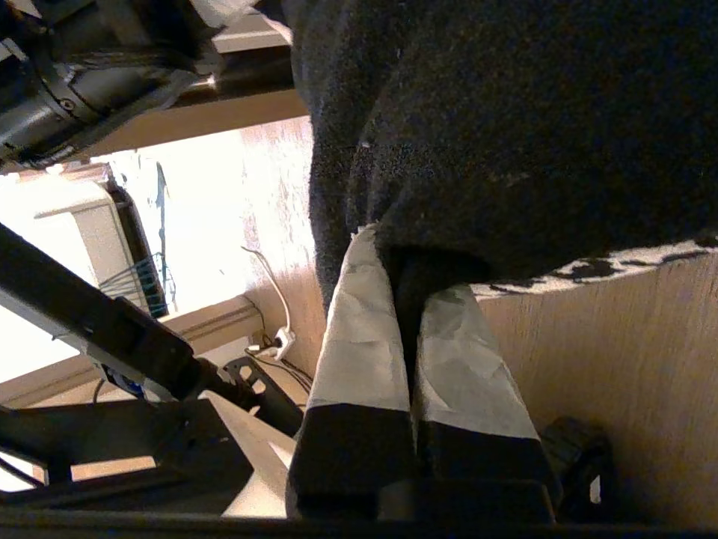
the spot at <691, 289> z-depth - 52.0 centimetres
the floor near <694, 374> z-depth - 54.3 centimetres
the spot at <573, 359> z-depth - 67.7 centimetres
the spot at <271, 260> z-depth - 158.7 centimetres
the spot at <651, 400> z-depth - 59.7 centimetres
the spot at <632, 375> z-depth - 60.8 centimetres
